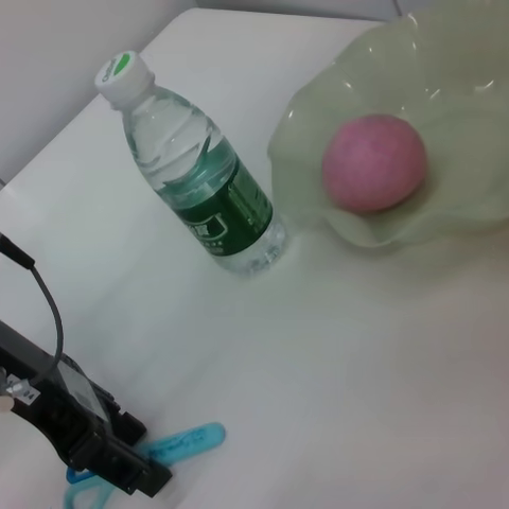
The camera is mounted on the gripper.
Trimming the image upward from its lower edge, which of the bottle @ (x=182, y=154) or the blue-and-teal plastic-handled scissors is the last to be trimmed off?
The bottle

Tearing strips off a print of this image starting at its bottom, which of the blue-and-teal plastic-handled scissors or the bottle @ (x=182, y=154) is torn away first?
The blue-and-teal plastic-handled scissors

